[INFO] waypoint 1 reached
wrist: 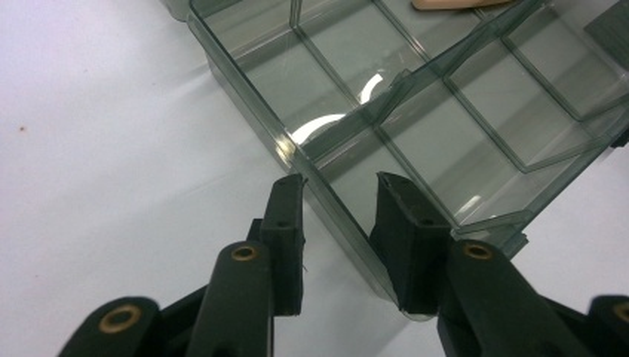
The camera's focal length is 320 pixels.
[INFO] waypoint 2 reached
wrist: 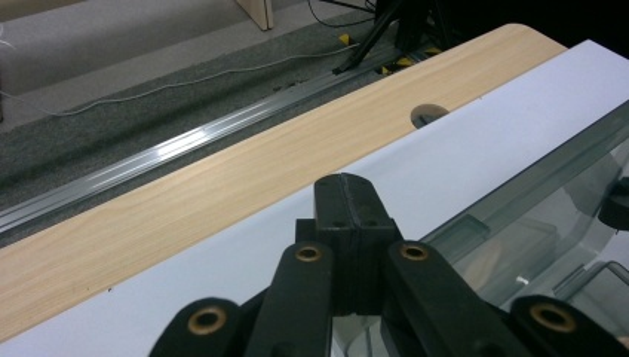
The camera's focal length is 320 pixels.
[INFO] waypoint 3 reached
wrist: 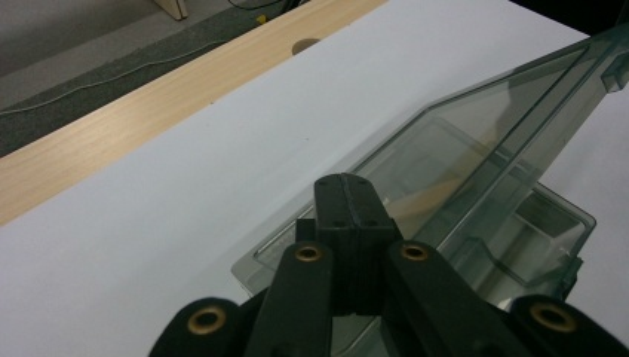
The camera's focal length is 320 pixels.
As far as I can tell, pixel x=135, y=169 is 280 millimetres from the camera.
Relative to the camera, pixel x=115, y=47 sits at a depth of 1436 millimetres.
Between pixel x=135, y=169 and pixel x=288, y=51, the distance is 231 millimetres.
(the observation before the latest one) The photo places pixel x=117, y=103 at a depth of 1337 millimetres.
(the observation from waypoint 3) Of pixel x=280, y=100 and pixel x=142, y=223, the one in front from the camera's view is pixel x=142, y=223.
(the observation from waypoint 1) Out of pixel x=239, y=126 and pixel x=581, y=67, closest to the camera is pixel x=239, y=126.
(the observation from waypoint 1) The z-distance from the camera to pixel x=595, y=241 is 157 millimetres.
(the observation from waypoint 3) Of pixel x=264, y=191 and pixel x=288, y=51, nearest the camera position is pixel x=264, y=191.
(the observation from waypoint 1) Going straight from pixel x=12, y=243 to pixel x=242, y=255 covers 109 millimetres.
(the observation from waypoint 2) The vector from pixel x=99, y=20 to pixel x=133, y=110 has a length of 768 millimetres.
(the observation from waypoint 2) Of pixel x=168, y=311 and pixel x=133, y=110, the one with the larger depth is pixel x=133, y=110.
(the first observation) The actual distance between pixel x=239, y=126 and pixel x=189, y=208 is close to 43 millimetres.
